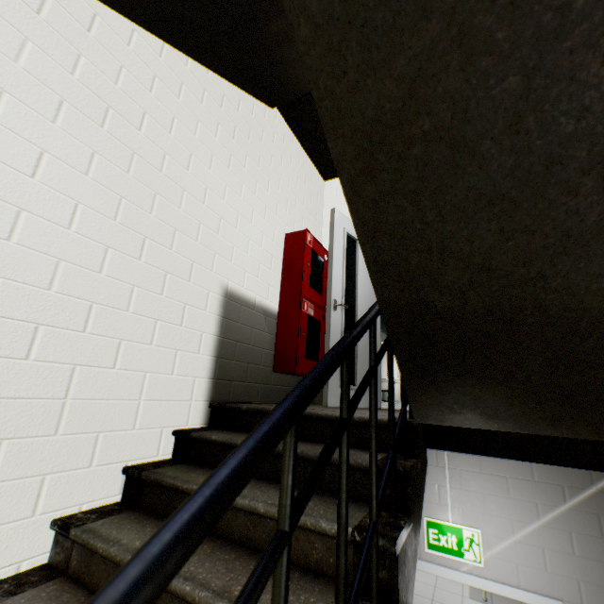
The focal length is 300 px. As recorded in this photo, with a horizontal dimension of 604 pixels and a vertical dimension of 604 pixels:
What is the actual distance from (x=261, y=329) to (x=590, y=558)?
3261mm

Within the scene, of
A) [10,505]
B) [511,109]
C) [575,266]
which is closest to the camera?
[511,109]

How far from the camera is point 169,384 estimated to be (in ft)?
6.61

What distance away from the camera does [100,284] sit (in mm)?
1680

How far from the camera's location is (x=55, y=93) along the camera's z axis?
1.56 metres

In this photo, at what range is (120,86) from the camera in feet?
6.17

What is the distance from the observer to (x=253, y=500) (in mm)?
1307

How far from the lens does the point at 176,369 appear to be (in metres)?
2.07

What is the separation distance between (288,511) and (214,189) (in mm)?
2517

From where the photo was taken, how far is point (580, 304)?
84 centimetres

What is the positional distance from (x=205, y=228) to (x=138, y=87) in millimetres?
982

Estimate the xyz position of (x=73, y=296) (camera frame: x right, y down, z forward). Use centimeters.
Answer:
(-118, -3, 156)

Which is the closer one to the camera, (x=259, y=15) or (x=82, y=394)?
(x=82, y=394)

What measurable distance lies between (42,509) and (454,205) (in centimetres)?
206

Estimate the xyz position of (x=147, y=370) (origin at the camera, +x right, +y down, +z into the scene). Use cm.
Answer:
(-96, 43, 189)

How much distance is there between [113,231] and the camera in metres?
1.77

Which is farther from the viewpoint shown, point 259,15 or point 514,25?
point 259,15

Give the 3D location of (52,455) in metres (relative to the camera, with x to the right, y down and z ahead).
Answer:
(-1.18, 0.72, 1.42)

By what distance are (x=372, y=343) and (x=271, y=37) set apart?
2576 millimetres

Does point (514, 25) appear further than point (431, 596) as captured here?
No

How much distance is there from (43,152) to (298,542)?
83.7 inches

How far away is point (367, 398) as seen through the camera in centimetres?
321

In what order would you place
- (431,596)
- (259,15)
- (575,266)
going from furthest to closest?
(431,596), (259,15), (575,266)
